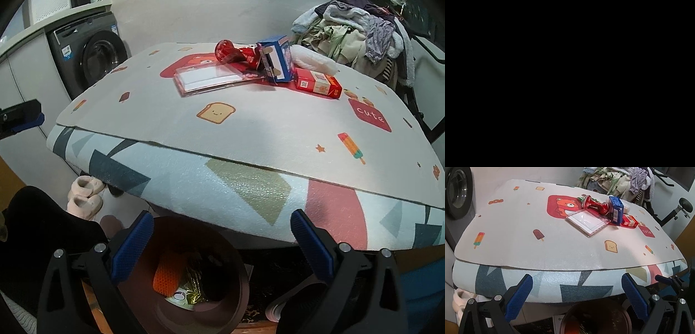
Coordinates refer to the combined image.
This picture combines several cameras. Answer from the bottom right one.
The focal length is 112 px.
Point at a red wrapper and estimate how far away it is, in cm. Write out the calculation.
Pixel: (595, 205)
Edges: (582, 200), (609, 210)
Apparent span = sqrt((609 - 582)^2 + (210 - 200)^2) = 29 px
Physical span ≈ 10.2 cm
Depth = focal length * physical span / apparent span = 112 * 10.2 / 29 = 39.4 cm
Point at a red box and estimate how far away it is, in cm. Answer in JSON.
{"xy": [629, 221], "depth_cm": 41.6}
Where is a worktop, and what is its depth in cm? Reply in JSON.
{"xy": [559, 248], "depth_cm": 25.7}
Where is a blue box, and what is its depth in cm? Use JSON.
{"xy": [616, 210], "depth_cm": 36.0}
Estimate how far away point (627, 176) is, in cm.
81.9
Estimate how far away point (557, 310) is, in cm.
56.2
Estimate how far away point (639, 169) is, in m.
0.762
